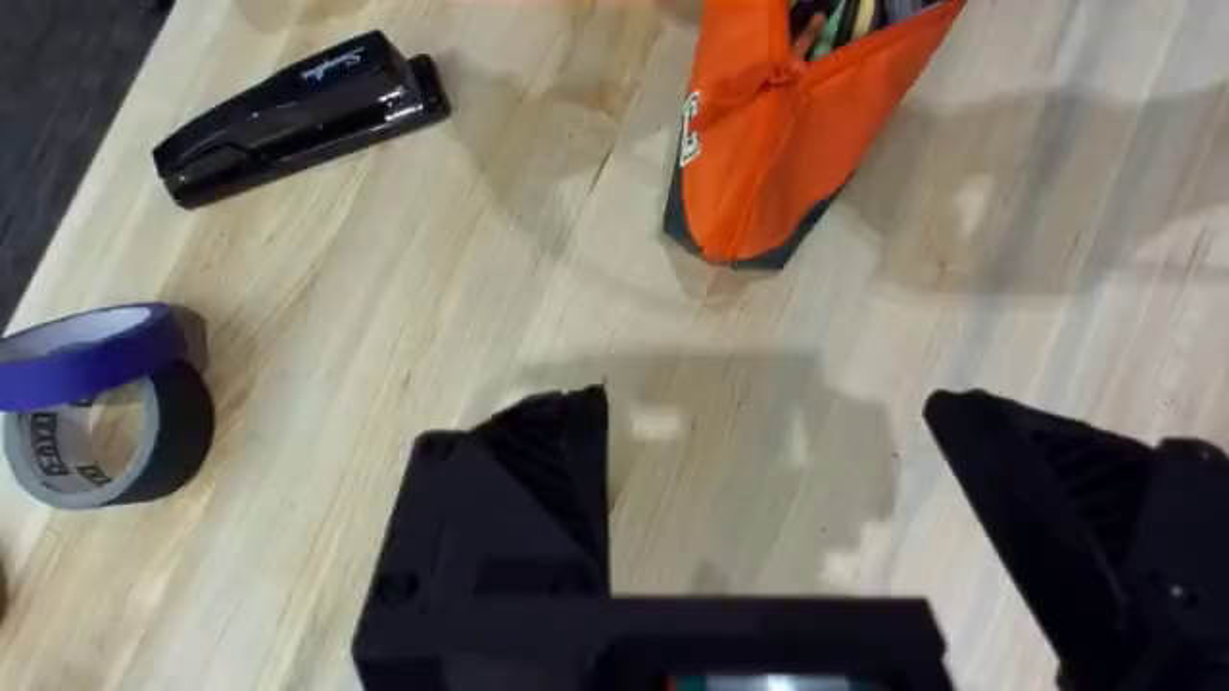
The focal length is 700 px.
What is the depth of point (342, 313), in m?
0.434
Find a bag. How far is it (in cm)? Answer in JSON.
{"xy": [788, 116], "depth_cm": 33.4}
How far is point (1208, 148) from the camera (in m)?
0.403
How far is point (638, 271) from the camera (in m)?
0.422
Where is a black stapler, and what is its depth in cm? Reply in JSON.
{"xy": [356, 95], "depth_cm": 40.3}
